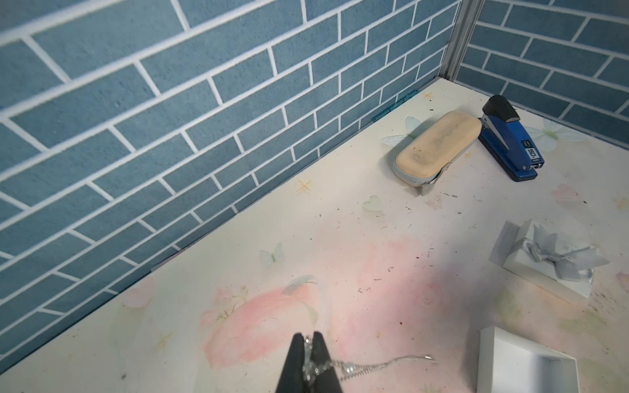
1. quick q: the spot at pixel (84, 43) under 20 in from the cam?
yes
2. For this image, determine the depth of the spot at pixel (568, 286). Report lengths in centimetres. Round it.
Around 27 cm.
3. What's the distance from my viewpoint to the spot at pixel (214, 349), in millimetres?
302 mm, roughly.
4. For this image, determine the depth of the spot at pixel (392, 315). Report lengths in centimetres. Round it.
Around 30 cm.
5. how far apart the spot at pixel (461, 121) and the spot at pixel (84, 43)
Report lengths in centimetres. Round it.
Straight line: 54 cm.
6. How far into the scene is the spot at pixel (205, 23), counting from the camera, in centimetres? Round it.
Roughly 25 cm.
